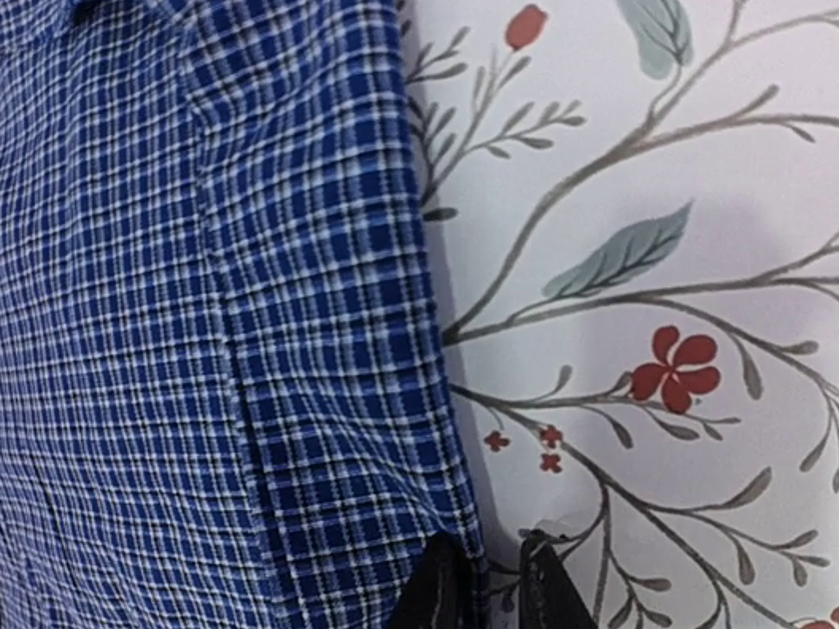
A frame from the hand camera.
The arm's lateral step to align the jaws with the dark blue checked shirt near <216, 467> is 6 centimetres to the left.
